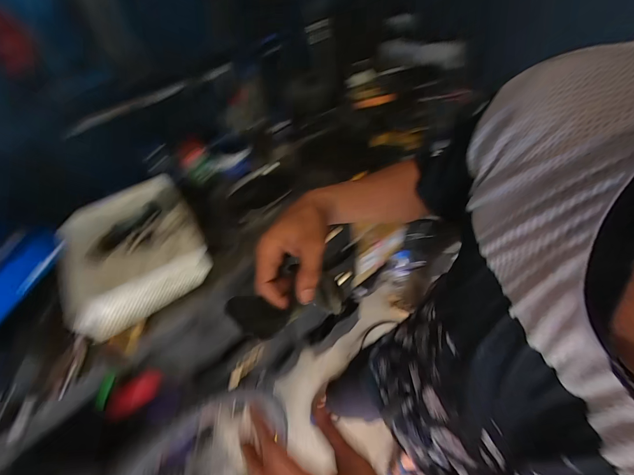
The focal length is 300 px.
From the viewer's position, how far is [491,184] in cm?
25.1

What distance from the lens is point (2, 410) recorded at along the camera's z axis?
52.4cm

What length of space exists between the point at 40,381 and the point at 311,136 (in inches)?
35.37

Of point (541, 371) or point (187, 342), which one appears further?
point (187, 342)

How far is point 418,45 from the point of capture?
1075 mm

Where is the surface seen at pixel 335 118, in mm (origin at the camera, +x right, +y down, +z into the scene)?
(60, -395, 1002)

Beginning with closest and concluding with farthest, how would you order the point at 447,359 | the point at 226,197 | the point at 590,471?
the point at 590,471 < the point at 447,359 < the point at 226,197

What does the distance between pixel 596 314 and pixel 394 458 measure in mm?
1239

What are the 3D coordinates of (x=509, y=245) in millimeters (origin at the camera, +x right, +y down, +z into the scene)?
(142, 6, 221)

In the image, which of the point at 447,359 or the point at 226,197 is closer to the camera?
the point at 447,359

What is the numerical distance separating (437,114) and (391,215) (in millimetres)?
674

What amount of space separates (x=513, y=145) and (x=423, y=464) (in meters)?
0.491

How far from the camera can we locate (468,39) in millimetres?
949

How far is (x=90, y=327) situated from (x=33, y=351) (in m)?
0.128

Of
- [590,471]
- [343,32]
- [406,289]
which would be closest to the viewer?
[590,471]

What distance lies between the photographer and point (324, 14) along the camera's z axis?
89.7 cm

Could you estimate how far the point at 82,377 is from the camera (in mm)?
597

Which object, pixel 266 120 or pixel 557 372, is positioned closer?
pixel 557 372

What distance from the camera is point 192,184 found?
809 millimetres

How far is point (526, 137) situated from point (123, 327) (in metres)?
0.692

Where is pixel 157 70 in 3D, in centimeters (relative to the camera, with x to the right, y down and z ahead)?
(-41.5, -43.4, 78.1)

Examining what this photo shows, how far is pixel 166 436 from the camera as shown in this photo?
786mm

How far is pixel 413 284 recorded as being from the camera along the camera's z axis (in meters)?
1.512
